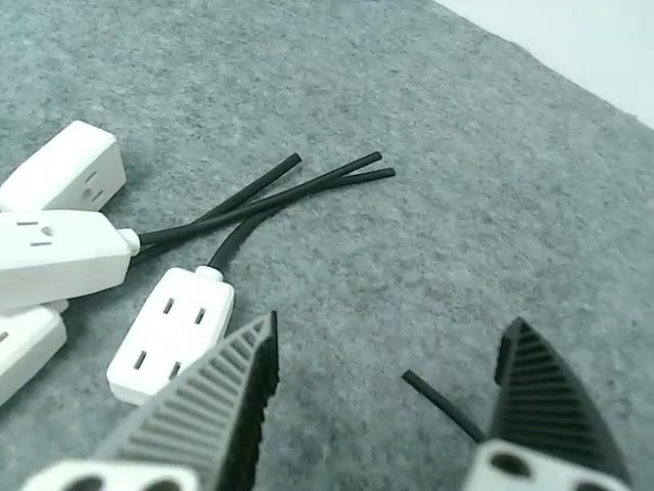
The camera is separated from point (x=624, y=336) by 208 mm.
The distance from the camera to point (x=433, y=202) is 222 mm.
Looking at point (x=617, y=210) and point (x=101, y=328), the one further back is point (x=617, y=210).
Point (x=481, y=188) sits 234 mm from the camera.
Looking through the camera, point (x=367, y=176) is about 215 mm away.
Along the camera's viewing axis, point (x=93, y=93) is 204 mm out.
